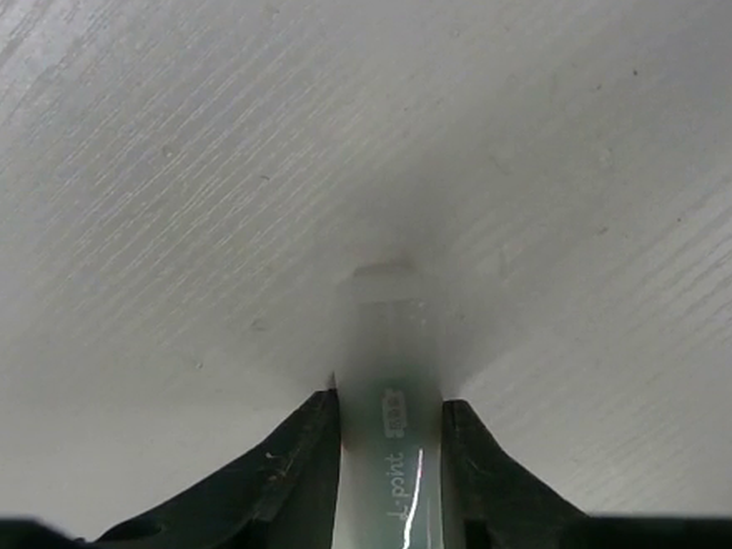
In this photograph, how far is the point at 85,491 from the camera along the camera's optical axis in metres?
0.16

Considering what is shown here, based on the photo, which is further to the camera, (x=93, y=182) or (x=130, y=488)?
(x=130, y=488)

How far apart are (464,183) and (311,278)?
0.04 metres

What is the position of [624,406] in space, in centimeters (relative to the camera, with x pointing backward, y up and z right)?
(-15.7, -3.3, 6.5)

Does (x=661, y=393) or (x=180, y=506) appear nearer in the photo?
(x=180, y=506)

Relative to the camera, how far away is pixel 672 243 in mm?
138

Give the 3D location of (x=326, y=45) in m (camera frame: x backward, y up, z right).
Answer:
(-0.119, 0.040, -0.007)

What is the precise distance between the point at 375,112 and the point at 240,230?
35 millimetres

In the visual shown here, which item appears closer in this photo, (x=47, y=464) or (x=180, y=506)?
(x=180, y=506)

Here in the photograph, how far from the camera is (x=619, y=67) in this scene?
12.2cm

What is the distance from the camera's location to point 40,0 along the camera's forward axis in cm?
11.4

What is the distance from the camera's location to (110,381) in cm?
14.5

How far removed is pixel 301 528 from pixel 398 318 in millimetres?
55

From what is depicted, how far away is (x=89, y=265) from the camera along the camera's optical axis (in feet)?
0.44

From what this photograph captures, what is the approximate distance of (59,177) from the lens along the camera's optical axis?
0.13 metres

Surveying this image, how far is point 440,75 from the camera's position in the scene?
121 mm

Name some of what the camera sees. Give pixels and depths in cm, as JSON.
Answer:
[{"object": "green marker", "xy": [390, 508], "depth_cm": 14.6}]

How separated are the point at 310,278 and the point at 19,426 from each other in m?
0.07
